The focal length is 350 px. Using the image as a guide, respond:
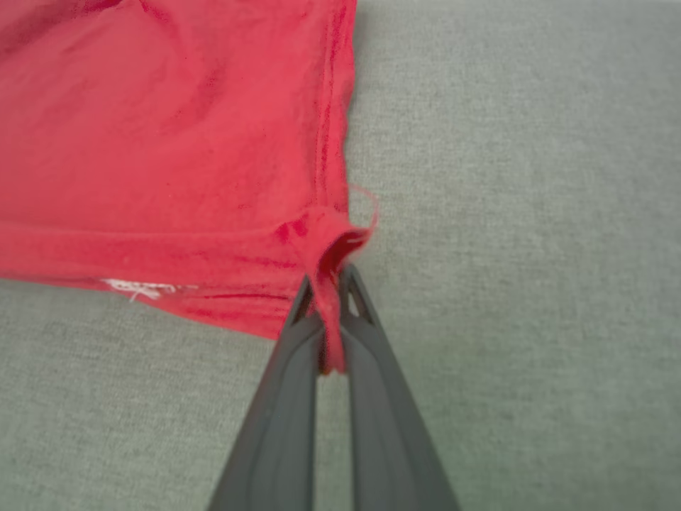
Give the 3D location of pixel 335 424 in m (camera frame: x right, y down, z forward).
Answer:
(-0.002, 0.058, 0.119)

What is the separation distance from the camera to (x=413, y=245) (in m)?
0.15

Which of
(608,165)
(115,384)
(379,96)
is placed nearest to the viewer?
(115,384)

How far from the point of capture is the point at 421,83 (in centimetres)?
19.1

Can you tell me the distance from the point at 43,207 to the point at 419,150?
0.18 metres

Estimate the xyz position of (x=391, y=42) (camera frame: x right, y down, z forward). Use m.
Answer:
(0.031, -0.132, 0.212)

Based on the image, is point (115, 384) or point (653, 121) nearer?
point (115, 384)

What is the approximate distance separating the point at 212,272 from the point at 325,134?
0.08m

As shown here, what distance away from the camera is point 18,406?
0.12 meters

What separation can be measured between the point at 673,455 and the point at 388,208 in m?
0.13

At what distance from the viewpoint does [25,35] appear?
0.22m

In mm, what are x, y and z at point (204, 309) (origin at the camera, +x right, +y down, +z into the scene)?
(-54, 21, 136)

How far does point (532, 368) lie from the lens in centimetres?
12.5

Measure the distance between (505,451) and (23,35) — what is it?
36.3 centimetres

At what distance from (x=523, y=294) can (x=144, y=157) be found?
0.18 meters

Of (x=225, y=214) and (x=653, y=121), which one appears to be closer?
(x=225, y=214)

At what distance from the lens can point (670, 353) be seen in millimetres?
125

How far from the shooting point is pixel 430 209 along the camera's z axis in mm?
153

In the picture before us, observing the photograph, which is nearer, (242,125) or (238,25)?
(242,125)

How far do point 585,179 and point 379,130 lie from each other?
0.10 meters

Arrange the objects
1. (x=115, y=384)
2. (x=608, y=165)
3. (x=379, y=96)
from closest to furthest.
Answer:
(x=115, y=384) < (x=608, y=165) < (x=379, y=96)

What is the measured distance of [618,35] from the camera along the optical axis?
8.21 inches

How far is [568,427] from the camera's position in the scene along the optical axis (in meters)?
0.12
